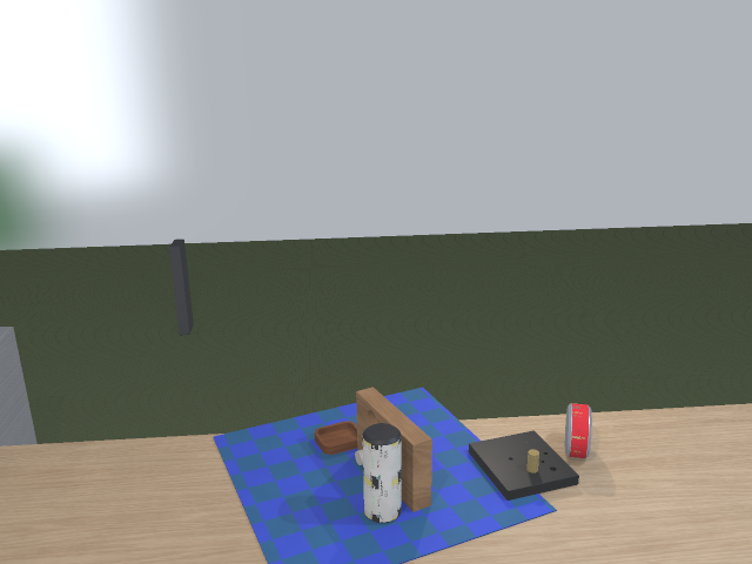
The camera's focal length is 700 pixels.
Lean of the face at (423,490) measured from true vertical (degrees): 0
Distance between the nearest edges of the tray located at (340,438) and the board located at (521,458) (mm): 173
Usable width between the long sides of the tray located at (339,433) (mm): 54
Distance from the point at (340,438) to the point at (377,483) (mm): 230
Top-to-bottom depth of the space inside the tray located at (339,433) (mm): 9
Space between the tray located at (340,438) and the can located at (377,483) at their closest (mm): 142
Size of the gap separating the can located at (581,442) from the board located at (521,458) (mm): 14
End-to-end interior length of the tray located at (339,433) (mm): 63
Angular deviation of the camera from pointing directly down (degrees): 70
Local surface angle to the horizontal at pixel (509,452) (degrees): 1
